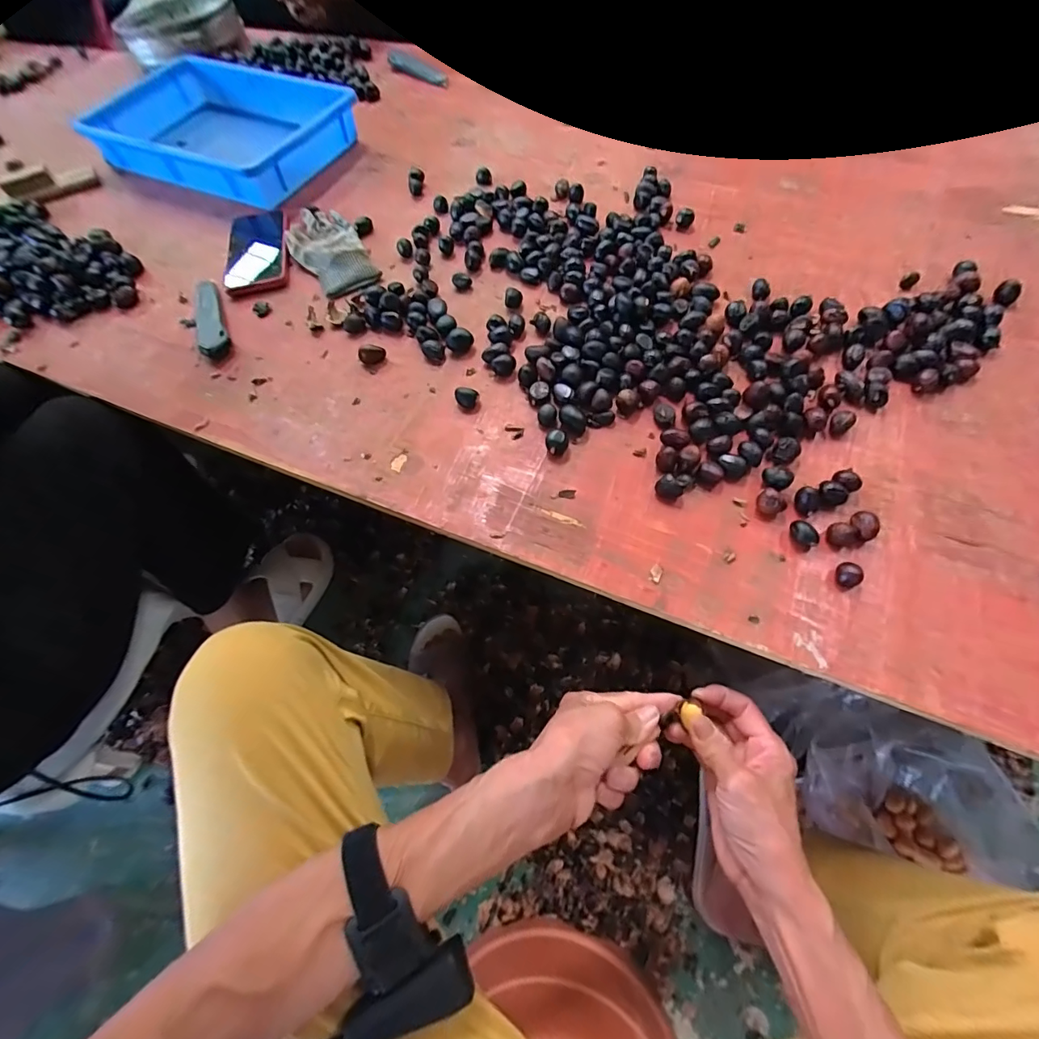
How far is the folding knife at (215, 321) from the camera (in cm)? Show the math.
Edges: (200, 281), (219, 361)
Physical size parallel to the image plane ~ 10.1 cm
Size in pixels = sqrt((219 - 200)**2 + (361 - 281)**2) = 82 px
Focal length ~ 470 px
Distance from the camera = focal length * physical size / size in pixels = 470 * 10.1 / 82 = 57.9 cm
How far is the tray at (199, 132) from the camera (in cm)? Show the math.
Edges: (97, 106), (340, 157)
Physical size parallel to the image plane ~ 39.5 cm
Size in pixels = sqrt((340 - 97)**2 + (157 - 106)**2) = 248 px
Distance from the camera = focal length * physical size / size in pixels = 470 * 39.5 / 248 = 74.9 cm
